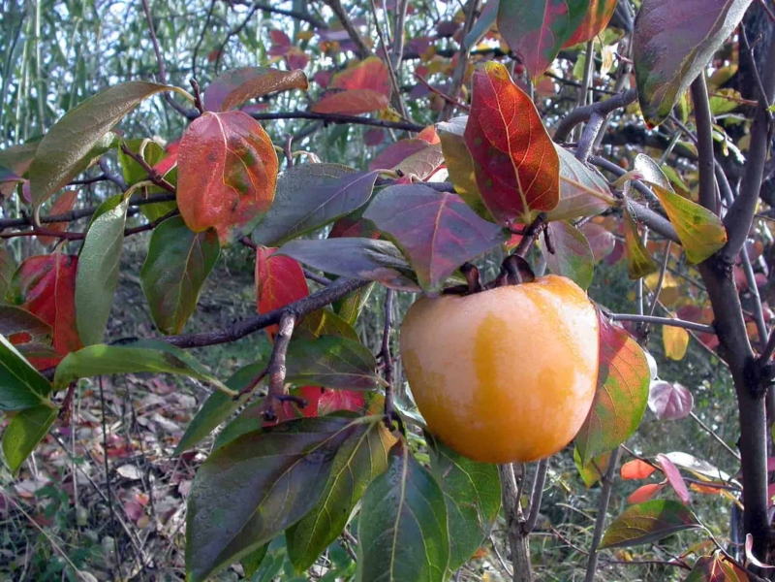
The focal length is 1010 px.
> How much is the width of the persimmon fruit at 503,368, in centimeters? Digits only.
7.2
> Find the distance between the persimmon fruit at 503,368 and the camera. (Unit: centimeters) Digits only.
37.7
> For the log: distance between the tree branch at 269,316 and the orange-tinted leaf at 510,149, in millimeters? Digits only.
134
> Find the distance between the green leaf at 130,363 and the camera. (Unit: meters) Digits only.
0.390
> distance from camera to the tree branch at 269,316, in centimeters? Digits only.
45.2
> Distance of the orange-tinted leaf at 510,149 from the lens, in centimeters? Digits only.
39.4
